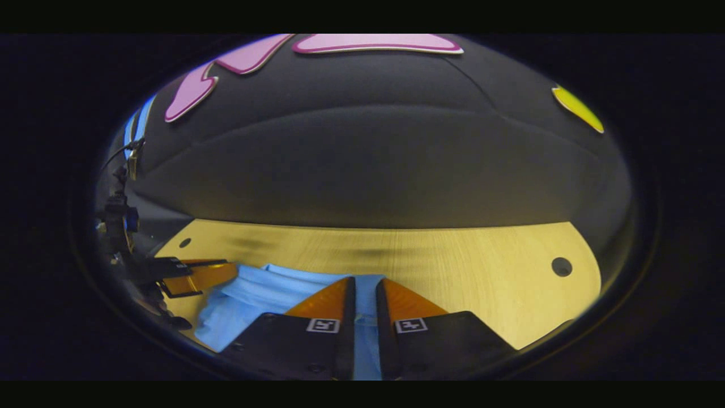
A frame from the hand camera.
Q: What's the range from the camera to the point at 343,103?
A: I'd estimate 12.6 cm.
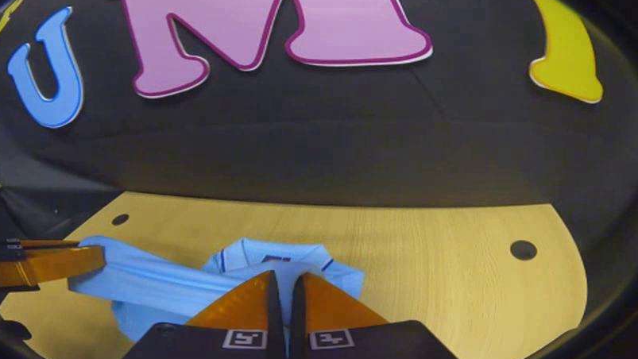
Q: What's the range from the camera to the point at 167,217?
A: I'd estimate 50.1 cm.
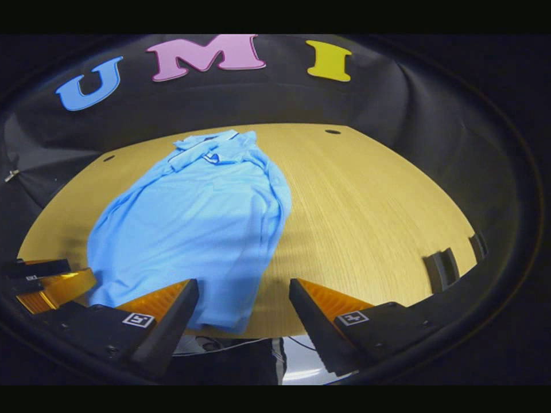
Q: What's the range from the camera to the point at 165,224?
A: I'd estimate 21.4 cm.
